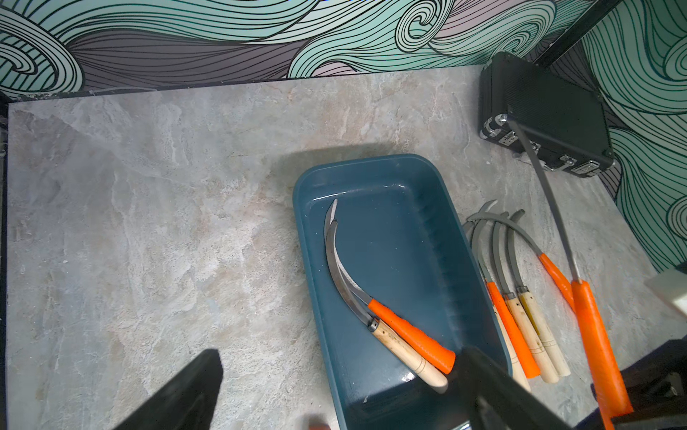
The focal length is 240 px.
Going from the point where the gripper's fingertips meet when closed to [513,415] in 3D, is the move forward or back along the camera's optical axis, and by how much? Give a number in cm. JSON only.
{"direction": "back", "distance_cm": 2.8}

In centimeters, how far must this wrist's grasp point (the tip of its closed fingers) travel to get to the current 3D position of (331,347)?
27.4

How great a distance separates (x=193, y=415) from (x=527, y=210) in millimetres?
611

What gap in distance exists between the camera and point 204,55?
15.68 inches

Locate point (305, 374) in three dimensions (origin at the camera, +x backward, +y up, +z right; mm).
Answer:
(-327, -199, -47)

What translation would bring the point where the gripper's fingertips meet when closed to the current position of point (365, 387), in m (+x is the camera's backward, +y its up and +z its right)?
(-0.241, -0.171, 0.036)

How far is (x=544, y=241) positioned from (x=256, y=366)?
56.5 centimetres

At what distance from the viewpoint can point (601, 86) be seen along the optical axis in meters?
0.59

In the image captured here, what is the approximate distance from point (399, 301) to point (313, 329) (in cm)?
13.8

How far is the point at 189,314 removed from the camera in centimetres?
31.9

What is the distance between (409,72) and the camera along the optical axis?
53.4 cm

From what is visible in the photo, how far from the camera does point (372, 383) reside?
1.114 ft

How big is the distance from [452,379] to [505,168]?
408mm

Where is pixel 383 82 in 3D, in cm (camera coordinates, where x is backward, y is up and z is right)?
(-51.0, 26.7, 9.2)

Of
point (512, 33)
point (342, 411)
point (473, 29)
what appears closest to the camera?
point (342, 411)

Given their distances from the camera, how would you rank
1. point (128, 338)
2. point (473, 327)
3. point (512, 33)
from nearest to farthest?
point (128, 338) < point (473, 327) < point (512, 33)

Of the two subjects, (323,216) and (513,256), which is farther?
(513,256)

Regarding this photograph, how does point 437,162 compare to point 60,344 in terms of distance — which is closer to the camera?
point 60,344

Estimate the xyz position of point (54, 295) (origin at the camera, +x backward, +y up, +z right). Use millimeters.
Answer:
(-296, -89, -351)

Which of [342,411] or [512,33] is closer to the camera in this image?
[342,411]

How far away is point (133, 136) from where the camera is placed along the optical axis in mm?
370

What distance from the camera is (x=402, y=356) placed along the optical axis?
0.34 m

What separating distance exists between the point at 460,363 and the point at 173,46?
1.679 ft

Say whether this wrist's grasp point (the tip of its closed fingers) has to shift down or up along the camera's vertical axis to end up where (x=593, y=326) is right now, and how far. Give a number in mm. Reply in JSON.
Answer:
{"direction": "down", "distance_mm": 33}

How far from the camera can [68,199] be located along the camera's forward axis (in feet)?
1.07

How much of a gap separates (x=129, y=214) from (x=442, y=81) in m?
0.64

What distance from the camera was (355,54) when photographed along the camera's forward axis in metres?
0.48
